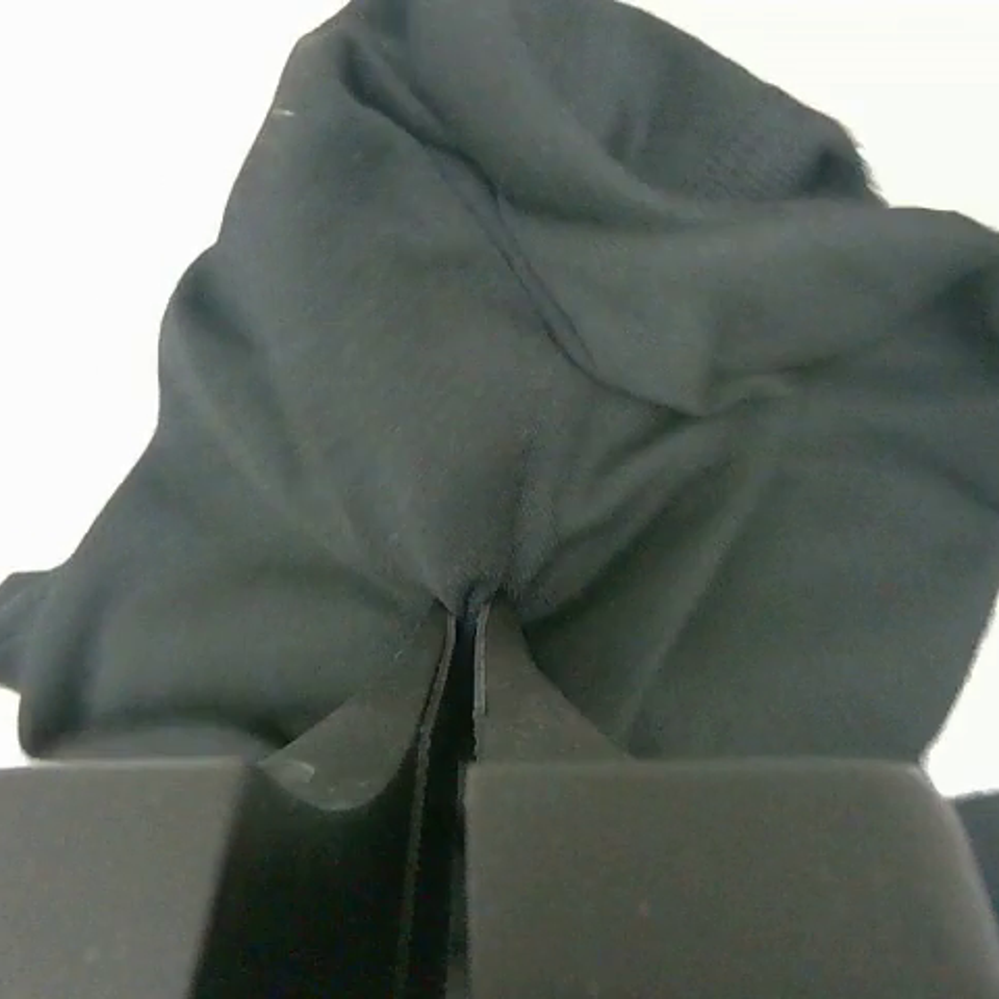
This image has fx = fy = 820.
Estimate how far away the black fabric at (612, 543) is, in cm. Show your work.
True size ≈ 17.2 cm
Edge pixels: (178, 288), (935, 732)
Size in the image = √((935 - 178)² + (732 - 288)²) = 878 px
Distance from the camera = focal length × true size / size in the image = 820 × 17.2 / 878 = 16.1 cm
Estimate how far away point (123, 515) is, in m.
0.172
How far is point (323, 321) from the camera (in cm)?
15.6
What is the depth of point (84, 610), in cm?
17.1
